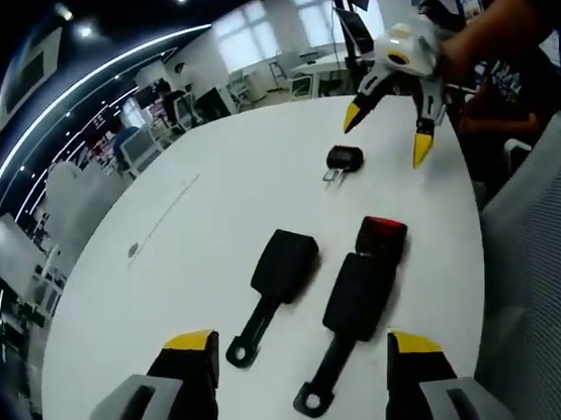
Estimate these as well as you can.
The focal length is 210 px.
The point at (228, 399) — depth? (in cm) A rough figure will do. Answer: around 14 cm
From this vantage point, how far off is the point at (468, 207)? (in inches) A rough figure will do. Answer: around 8 in
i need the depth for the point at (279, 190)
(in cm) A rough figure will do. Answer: around 33 cm
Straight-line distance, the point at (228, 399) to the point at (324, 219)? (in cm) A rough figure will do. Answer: around 23 cm
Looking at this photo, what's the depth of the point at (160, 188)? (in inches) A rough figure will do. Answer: around 21 in
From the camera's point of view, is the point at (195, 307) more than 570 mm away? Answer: no
